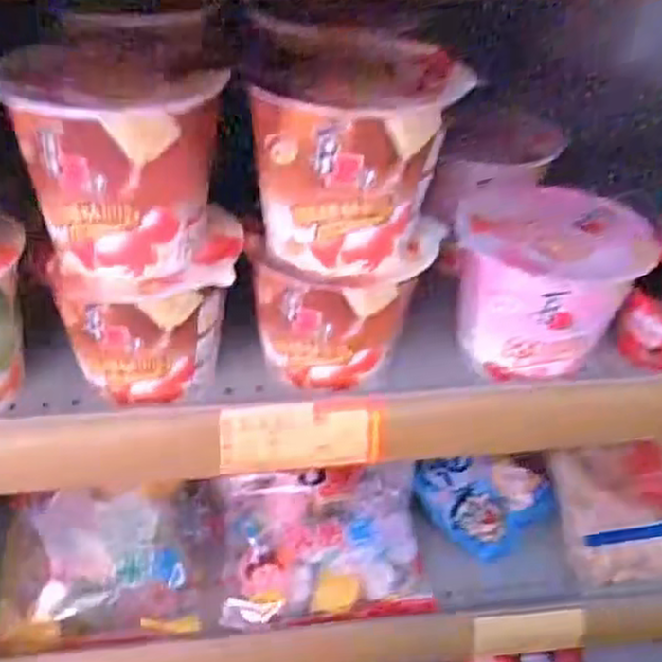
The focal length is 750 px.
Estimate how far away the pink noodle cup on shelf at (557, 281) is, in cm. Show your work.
Edges: (458, 248), (661, 249)
Real size ≈ 11.7 cm
Apparent size = √((661 − 458)² + (249 − 248)²) = 203 px
Distance from the camera = focal length × real size ÷ apparent size = 750 × 11.7 ÷ 203 = 43.2 cm
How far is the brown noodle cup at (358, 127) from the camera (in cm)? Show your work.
Edges: (349, 27), (349, 275)
Real size ≈ 12.3 cm
Apparent size = 275 − 27 = 248 px
Distance from the camera = focal length × real size ÷ apparent size = 750 × 12.3 ÷ 248 = 37.2 cm
